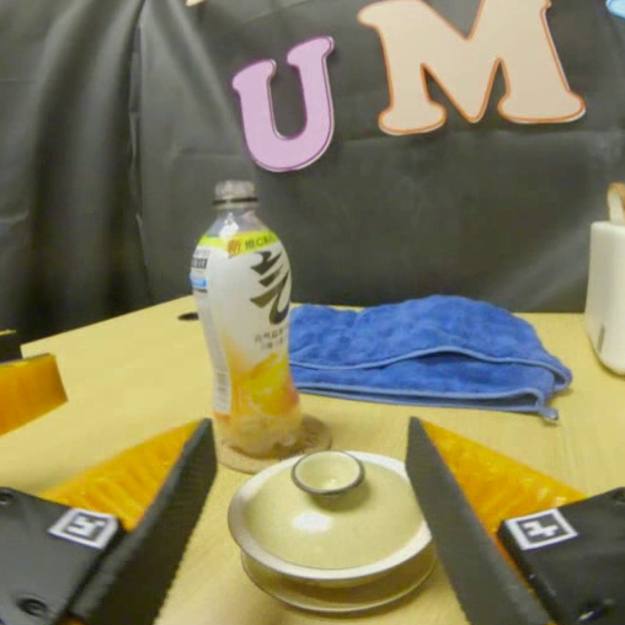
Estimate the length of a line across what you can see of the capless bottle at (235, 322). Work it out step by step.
Actual size ≈ 5.5 cm
Edge pixels: (203, 328), (289, 314)
Size in the image = √((289 - 203)² + (328 - 314)²) = 87 px
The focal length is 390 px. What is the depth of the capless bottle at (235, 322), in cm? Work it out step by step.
Depth = focal length × actual size / size in the image = 390 × 5.5 / 87 = 24.7 cm
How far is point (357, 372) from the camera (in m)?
0.372
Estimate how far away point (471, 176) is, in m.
0.596
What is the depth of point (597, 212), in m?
0.497
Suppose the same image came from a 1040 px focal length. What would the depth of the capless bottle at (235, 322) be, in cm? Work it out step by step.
Depth = focal length × actual size / size in the image = 1040 × 5.5 / 87 = 65.7 cm
